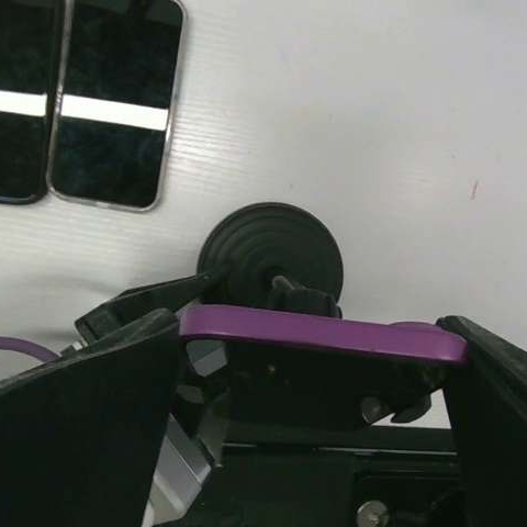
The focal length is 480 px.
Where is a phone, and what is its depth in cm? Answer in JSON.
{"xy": [119, 60], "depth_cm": 32.2}
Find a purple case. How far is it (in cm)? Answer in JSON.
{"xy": [413, 340], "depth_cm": 10.7}
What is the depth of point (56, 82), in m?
0.314
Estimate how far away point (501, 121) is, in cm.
40.4
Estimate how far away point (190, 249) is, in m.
0.355
